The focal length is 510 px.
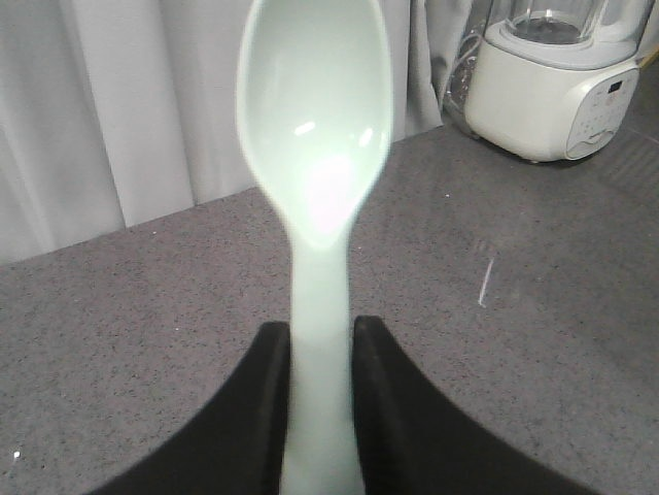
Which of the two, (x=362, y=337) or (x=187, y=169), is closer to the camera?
(x=362, y=337)

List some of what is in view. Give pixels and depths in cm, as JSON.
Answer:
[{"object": "spoon", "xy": [314, 135], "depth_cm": 13.9}, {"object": "white kitchen appliance", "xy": [551, 84], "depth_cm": 70.9}]

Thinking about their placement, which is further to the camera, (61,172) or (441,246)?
(441,246)

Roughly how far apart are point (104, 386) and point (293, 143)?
17.92 inches

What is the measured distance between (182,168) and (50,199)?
16.0 centimetres

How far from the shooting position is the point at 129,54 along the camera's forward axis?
557 mm

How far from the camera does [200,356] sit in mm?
532

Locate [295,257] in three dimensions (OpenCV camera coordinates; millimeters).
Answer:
(-6, 7, 118)

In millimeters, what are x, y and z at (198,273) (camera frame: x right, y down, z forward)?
(-147, 55, 623)

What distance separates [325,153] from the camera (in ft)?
0.450

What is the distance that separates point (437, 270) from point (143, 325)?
0.349 meters

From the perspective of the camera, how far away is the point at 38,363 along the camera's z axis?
0.523 metres

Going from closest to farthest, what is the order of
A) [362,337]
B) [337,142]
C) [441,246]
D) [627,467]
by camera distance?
[362,337] → [337,142] → [627,467] → [441,246]

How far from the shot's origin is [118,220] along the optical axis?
68.3 cm

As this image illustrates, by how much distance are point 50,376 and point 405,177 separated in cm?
53.3

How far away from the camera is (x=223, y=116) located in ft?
2.264

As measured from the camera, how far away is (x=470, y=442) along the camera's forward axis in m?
0.072

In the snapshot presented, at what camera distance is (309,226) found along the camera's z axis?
0.118m
